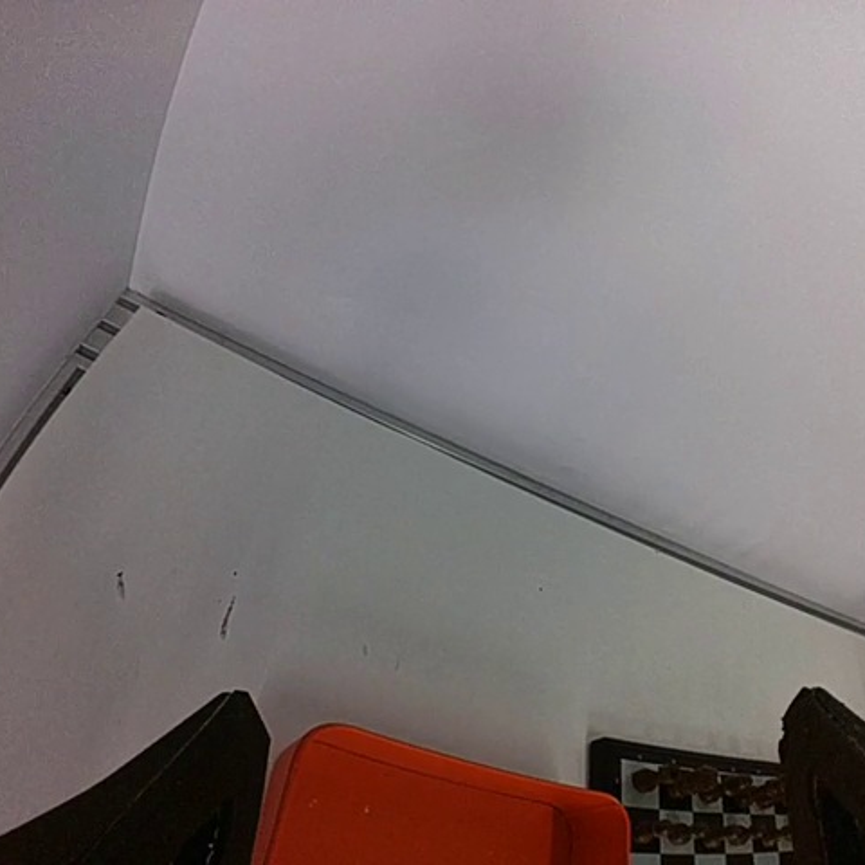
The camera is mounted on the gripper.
Operator: Looking down the gripper's axis, how far ahead of the tips is the orange tray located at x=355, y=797? Reply in plain English.
Robot: Along where the gripper points, the separation between its tips and the orange tray is 10.1 centimeters.
Operator: how far is the board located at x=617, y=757 in front of gripper along the direction its pointing
Reply in plain English.
Robot: The remaining forward travel before the fingers are even with the board is 17.0 centimeters.
Operator: Give the lateral move that would center the gripper on the board. Reply in plain English.
Robot: In the left-right direction, the board is displaced from the claw by 6.3 centimeters right.
Operator: Where is the orange tray left-right relative to the gripper fingers, and how far? Reply in plain English.
Robot: With respect to the gripper tips, the lateral displacement of the orange tray is 8.7 centimeters left.
